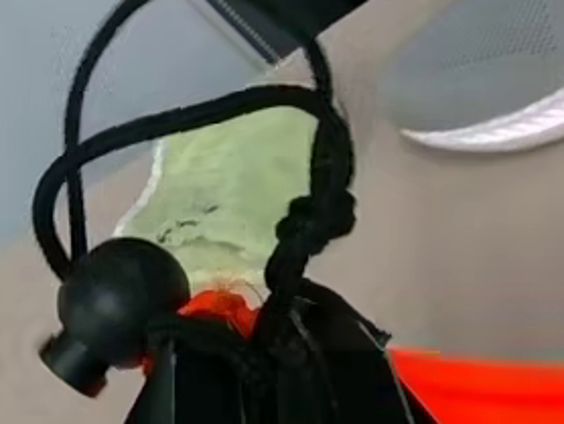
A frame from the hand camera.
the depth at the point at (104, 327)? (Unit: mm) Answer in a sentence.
The depth of the point at (104, 327) is 95 millimeters.
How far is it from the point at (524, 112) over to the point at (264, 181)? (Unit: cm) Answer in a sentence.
Between the point at (524, 112) and the point at (264, 181), the distance is 14.9 centimeters.
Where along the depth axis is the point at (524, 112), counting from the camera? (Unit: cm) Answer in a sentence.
The z-distance from the camera to the point at (524, 112) is 37.5 centimeters.
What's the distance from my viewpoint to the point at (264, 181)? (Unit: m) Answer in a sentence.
From the viewpoint of this photo, the point at (264, 181) is 0.464 meters away.
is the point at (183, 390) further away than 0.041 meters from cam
yep
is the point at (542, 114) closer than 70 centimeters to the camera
yep
